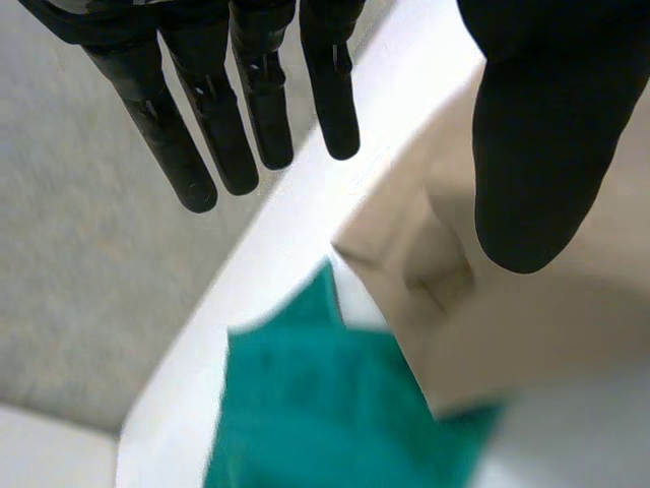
Prompt: Tell me which of pixel x=84, y=235 and the green cloth at x=316, y=408 is more distant from the lens. Reply in plain English.
Response: Given pixel x=84, y=235 and the green cloth at x=316, y=408, the farther one from the lens is pixel x=84, y=235.

Prompt: Say the depth of pixel x=329, y=159. Give it in centimetres. Reply in plain English.
Response: The depth of pixel x=329, y=159 is 50.9 cm.

Prompt: Range to pixel x=52, y=264? Give it in centimetres. Reply in plain English.
Response: The distance between the camera and pixel x=52, y=264 comes out to 54.0 cm.

Prompt: What's the front-to-back distance from pixel x=261, y=392 to pixel x=285, y=185, relative to the camera? Give it in centimetres. Reply in plain English.
Response: The distance from the camera to pixel x=285, y=185 minus the distance to pixel x=261, y=392 comes out to 31.1 cm.

